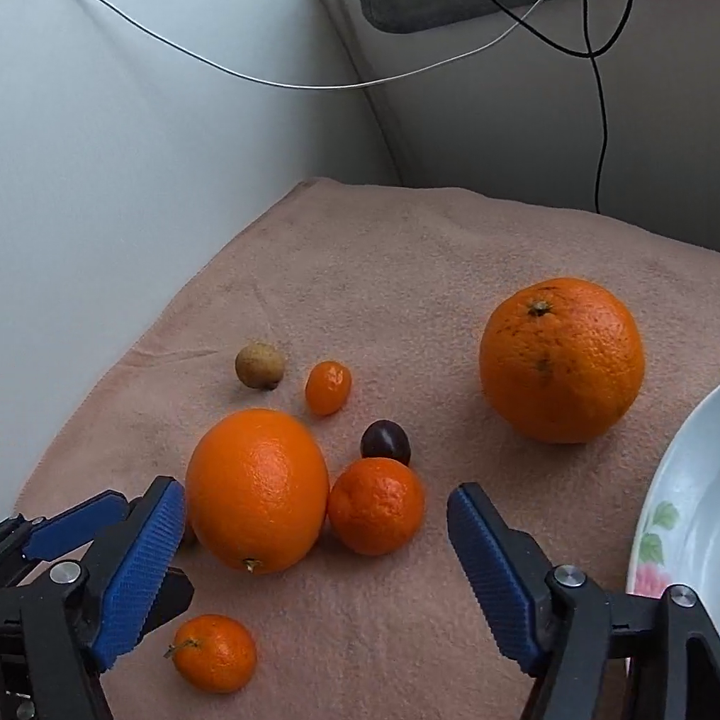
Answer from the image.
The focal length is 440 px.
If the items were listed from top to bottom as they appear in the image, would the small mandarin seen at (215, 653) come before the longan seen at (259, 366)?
No.
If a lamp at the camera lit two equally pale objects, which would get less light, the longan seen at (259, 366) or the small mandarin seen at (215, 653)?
The longan.
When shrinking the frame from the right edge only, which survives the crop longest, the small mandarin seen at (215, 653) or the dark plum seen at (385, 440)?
The small mandarin.
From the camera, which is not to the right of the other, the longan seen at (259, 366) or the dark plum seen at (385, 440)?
The longan.
